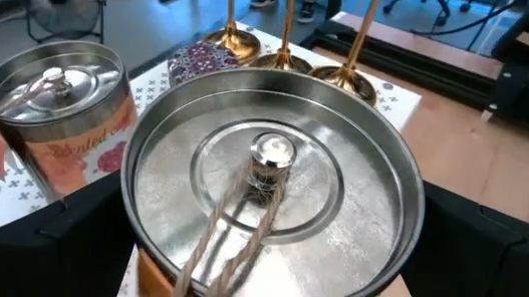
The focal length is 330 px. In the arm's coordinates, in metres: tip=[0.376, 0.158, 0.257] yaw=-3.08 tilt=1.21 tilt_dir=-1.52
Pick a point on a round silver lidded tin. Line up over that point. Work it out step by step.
Round silver lidded tin: at (274, 167)
Going straight down, the gripper lands at: (256, 176)
Gap right in the picture ~ 0.002 m
Gap up in the picture ~ -0.013 m (measured parallel to the ground, though from here the point appears above the landing spot)
Picture right, in the arm's axes = (cos(yaw), sin(yaw)) = (cos(-3.08), sin(-3.08)) = (-0.998, -0.062)
Picture up, in the arm's axes = (-sin(yaw), cos(yaw)) = (0.062, -0.998)
Move = gap right * picture right + gap up * picture up = 0.002 * (-0.998, -0.062) + (-0.013) * (0.062, -0.998) = (-0.003, 0.013) m
New position = tip + move = (0.376, 0.158) + (-0.003, 0.013) = (0.373, 0.171) m
Length of the move = sqrt((-0.003)**2 + 0.013**2) = 0.013 m
Already lined up (within 0.02 m)? 0.013 < 0.02, so yes
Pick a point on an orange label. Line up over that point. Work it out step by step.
Orange label: at (61, 163)
Going straight down, the gripper lands at: (256, 176)
Gap right in the picture ~ -0.097 m
Gap up in the picture ~ 0.045 m
Picture right, in the arm's axes = (cos(yaw), sin(yaw)) = (cos(-3.08), sin(-3.08)) = (-0.998, -0.062)
Picture up, in the arm's axes = (-sin(yaw), cos(yaw)) = (0.062, -0.998)
Move = gap right * picture right + gap up * picture up = -0.097 * (-0.998, -0.062) + 0.045 * (0.062, -0.998) = (0.100, -0.039) m
New position = tip + move = (0.376, 0.158) + (0.100, -0.039) = (0.476, 0.119) m
Length of the move = sqrt(0.100**2 + (-0.039)**2) = 0.107 m
Already lined up (within 0.02 m)? 0.107 >= 0.02, so no
